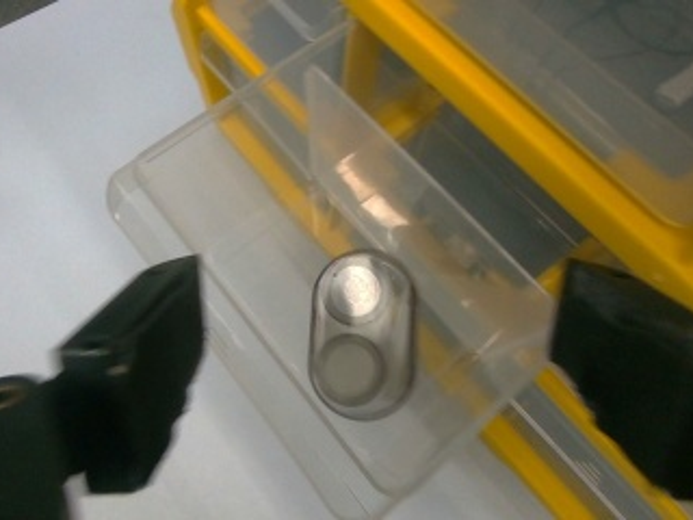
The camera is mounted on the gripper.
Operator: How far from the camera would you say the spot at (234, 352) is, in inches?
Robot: 5.0 in.
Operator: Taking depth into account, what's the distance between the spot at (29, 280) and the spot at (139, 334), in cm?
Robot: 31.8 cm.
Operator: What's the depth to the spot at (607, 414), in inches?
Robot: 3.1 in.
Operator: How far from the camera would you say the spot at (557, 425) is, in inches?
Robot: 8.5 in.
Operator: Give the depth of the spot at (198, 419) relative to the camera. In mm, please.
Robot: 296 mm.
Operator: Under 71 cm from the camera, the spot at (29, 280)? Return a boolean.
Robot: True
